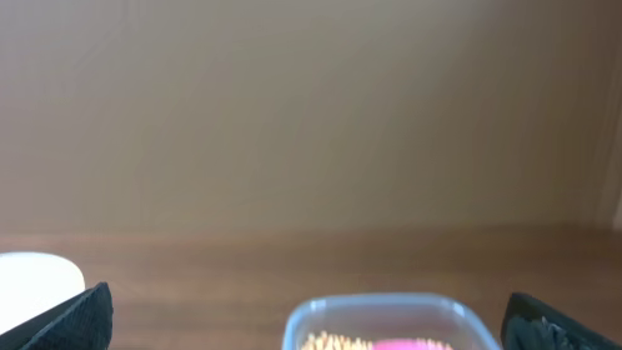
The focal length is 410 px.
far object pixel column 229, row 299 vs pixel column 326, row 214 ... pixel column 326, row 214
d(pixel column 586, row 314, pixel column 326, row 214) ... 0.355 m
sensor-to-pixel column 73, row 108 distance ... 0.573 m
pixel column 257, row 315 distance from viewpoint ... 0.449 m
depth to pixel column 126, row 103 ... 0.576 m
